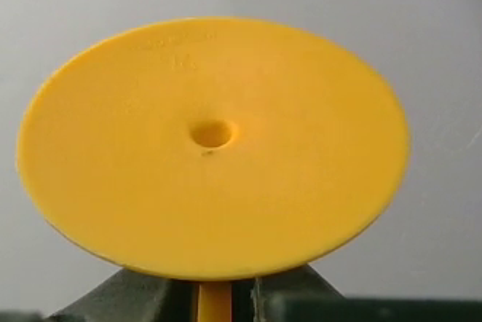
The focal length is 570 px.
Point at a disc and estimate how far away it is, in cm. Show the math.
Location: (197, 147)
Endpoints: (18, 149), (408, 149)
Span in pixels = 408 - 18 = 390 px
Actual span ≈ 7.3 cm
Distance = focal length * actual span / span in pixels = 570 * 7.3 / 390 = 10.7 cm
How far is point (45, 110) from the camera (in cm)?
11.3
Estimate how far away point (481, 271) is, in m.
0.639
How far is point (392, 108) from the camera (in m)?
0.116
